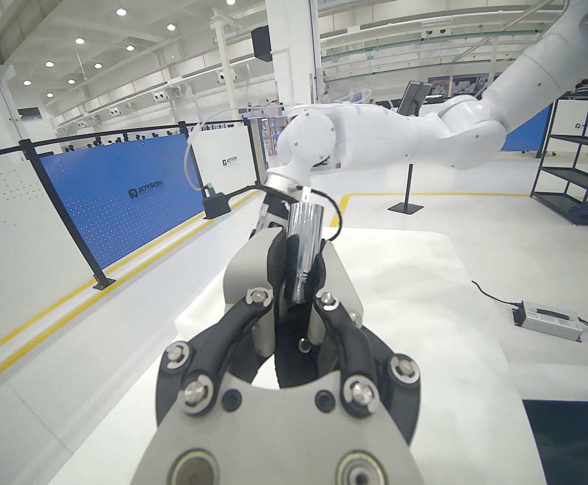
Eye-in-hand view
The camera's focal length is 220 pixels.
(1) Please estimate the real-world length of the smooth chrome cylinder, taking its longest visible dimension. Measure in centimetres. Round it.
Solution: It measures roughly 5cm.
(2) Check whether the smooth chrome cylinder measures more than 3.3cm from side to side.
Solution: no
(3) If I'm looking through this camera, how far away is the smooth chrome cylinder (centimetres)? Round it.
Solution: The depth is 12cm.
